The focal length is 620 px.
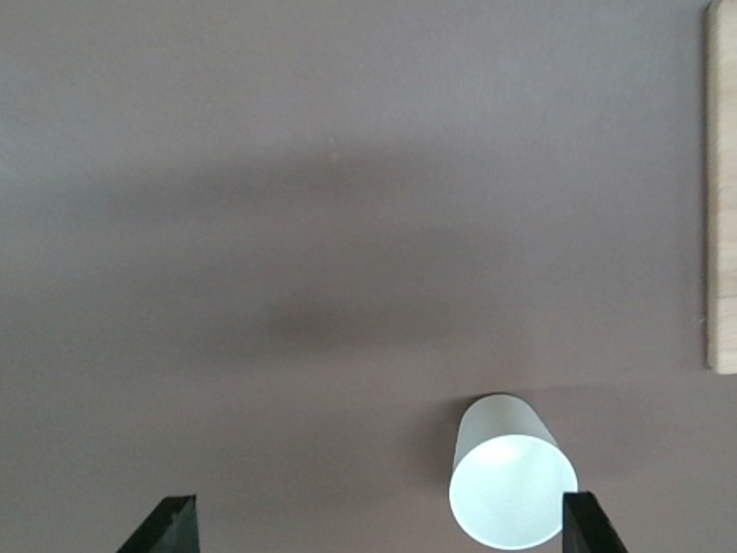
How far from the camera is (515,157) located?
0.390m

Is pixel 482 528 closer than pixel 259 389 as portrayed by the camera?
Yes

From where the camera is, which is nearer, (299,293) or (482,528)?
(482,528)

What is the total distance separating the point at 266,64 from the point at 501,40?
14.6cm

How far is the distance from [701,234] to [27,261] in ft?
1.483

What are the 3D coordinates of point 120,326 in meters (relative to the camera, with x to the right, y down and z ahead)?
(-0.171, 0.035, 0.443)

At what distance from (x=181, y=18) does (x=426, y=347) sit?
26.2 centimetres

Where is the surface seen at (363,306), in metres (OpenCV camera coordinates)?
(-0.003, 0.020, 0.423)

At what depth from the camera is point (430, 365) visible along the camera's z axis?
0.429 metres

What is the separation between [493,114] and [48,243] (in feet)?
1.009

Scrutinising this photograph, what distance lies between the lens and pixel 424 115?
389mm

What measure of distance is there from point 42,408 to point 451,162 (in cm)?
34.1

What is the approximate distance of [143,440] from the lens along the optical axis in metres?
0.463

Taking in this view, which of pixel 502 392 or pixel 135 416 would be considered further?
pixel 135 416

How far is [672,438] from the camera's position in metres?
0.424

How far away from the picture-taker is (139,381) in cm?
45.2

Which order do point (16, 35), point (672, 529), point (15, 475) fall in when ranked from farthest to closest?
point (15, 475) → point (672, 529) → point (16, 35)

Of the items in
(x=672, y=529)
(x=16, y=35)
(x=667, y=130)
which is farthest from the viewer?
(x=672, y=529)

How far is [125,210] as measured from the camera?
42.3 centimetres

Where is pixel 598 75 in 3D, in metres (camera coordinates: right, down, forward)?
(0.143, -0.125, 0.373)

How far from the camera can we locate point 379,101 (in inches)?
15.35

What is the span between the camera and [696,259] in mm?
393

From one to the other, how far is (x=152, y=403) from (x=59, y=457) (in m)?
0.086
